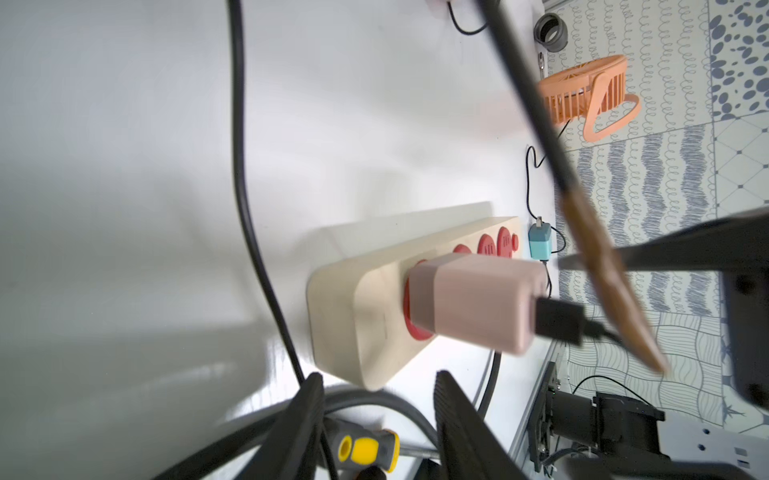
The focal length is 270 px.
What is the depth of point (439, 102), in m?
0.20
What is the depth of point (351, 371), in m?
0.10
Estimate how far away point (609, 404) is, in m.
0.38
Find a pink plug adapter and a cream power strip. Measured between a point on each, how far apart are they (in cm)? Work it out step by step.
Pink plug adapter: at (474, 295), depth ≈ 9.4 cm
Cream power strip: at (367, 341), depth ≈ 9.8 cm
Offset in the image plane ≈ 4.1 cm
Depth offset = 9.8 - 9.4 = 0.4 cm
Distance = √(offset in the image plane² + depth offset²) = √(4.1² + 0.4²) = 4.1 cm
